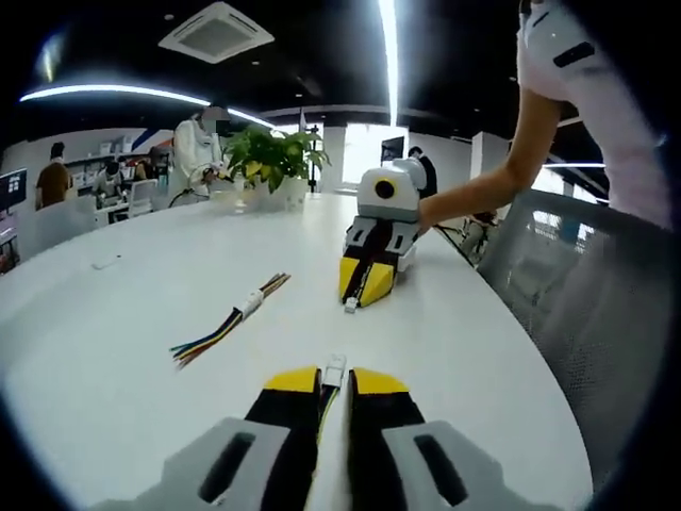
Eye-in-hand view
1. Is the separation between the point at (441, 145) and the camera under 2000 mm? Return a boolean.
False
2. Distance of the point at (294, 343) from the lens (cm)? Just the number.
14.8
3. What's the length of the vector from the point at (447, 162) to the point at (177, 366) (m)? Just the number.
5.794
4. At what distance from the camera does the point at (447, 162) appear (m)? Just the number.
4.553
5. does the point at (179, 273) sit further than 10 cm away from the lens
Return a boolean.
True
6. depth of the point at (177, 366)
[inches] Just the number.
4.1
